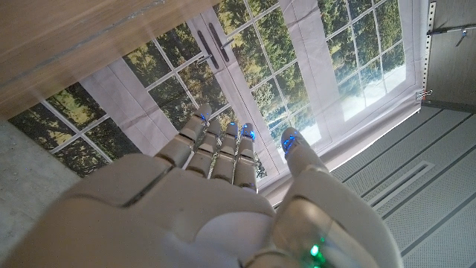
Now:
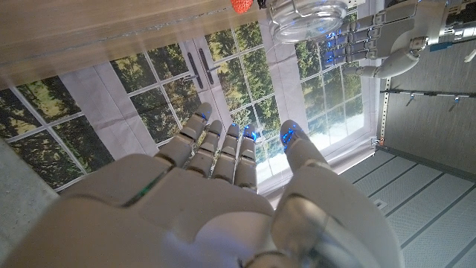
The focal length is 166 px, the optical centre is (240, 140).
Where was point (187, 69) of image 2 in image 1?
[199, 50]
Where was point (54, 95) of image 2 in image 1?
[80, 102]
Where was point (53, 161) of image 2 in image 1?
[93, 165]
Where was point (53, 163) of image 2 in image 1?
[93, 167]
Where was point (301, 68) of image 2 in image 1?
[326, 23]
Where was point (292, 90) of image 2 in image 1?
[317, 51]
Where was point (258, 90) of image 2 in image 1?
[278, 59]
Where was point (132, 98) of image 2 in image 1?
[150, 92]
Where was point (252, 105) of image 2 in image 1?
[273, 77]
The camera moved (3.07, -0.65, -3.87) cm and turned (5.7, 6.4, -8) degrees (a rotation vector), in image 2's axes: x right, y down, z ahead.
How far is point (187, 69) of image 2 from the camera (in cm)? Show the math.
Match in image 1: (199, 50)
Lens distortion: small, but non-square pixels can throw off triangulation
Estimated depth ≈ 62.4 cm
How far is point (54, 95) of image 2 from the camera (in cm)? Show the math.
Match in image 1: (80, 102)
Lens distortion: small
Without the rotation = (80, 102) rotated by (-5.7, -6.4, 8) degrees = (52, 90)
Disparity in y = 90 - 95 = -5 px, too small to triangulate
Estimated depth ≈ 52.6 cm
